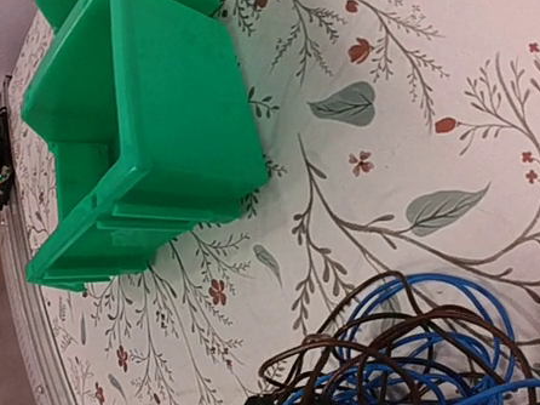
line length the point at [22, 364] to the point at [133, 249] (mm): 386
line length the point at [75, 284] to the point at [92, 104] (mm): 117
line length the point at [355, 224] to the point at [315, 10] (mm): 105
